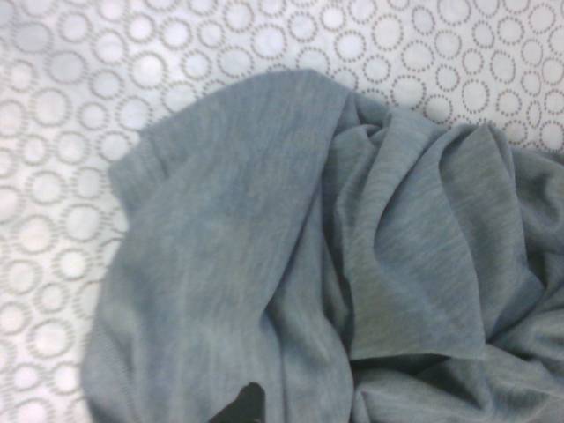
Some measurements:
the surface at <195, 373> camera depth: 24.4 cm
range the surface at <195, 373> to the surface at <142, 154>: 10.8 cm
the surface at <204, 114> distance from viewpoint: 26.9 cm
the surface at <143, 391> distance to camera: 24.6 cm
